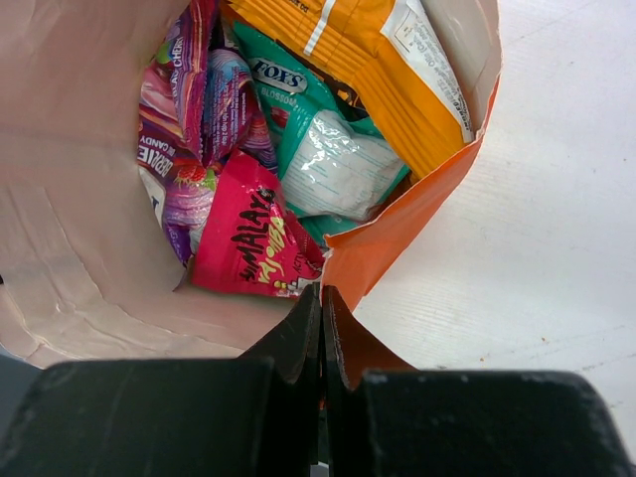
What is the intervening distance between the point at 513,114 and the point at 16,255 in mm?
378

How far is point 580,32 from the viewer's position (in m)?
0.342

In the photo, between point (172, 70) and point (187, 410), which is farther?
point (172, 70)

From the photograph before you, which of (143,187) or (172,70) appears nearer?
(172,70)

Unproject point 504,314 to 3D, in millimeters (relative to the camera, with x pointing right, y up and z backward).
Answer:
(169, -66, -368)

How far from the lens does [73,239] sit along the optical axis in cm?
19.0

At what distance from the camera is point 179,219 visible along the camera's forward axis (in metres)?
0.217

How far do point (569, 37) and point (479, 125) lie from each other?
0.961 ft

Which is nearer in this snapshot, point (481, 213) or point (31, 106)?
point (31, 106)

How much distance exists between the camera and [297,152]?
0.708ft

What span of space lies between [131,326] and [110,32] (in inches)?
5.57

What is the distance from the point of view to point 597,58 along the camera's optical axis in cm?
34.2

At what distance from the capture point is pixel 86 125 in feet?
0.659

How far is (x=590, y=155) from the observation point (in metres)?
0.349

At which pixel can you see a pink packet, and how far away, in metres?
(248,238), 0.207 metres

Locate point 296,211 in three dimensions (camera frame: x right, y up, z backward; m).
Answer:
(-0.017, 0.020, -0.231)

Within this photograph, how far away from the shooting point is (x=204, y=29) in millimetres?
200

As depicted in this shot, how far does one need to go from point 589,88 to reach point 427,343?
274mm
